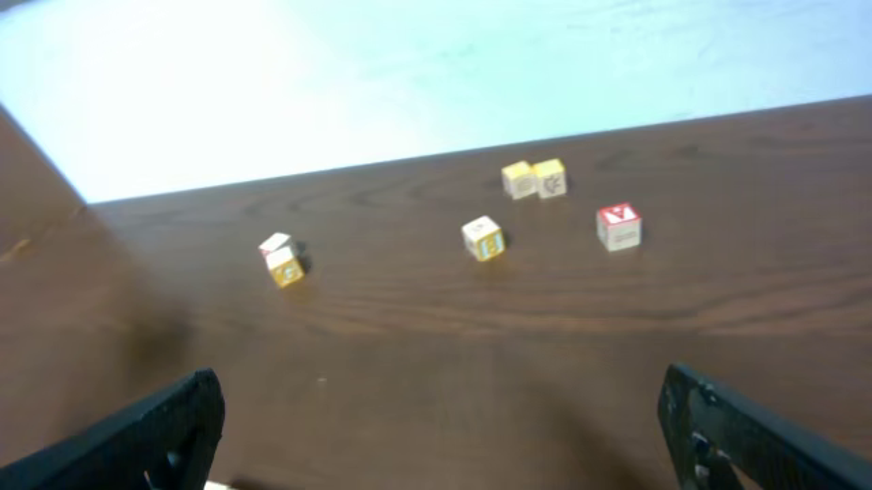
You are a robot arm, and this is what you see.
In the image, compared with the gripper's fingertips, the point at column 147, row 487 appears lower.
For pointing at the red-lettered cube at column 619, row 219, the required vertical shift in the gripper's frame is down.
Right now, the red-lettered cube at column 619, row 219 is 34.3 centimeters from the gripper tips.
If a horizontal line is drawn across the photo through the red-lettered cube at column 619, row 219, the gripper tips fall below it.
